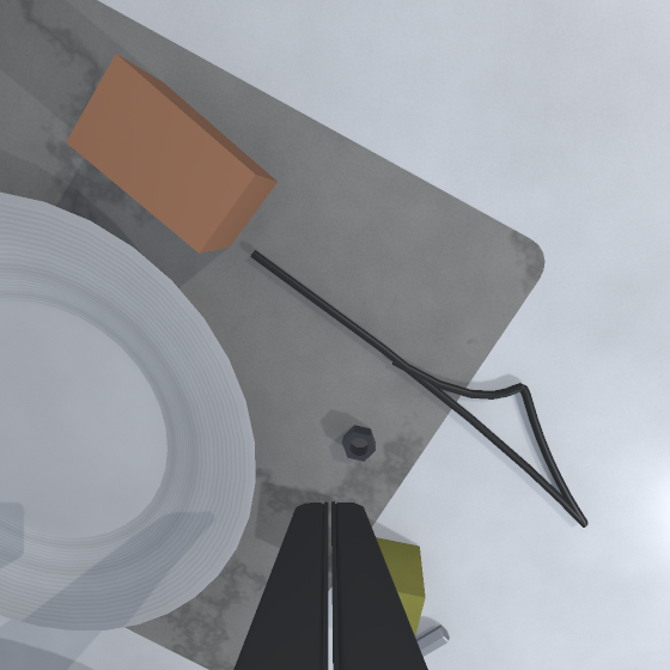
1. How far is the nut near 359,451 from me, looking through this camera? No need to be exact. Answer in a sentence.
Its depth is about 19 centimeters.
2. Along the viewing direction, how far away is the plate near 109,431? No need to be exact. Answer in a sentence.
It's roughly 20 centimeters from the lens.
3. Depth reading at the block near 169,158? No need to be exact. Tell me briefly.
Roughly 14 centimeters.
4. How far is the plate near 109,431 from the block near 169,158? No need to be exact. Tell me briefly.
About 13 centimeters, straight-line.
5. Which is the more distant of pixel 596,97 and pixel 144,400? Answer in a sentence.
I think pixel 144,400.
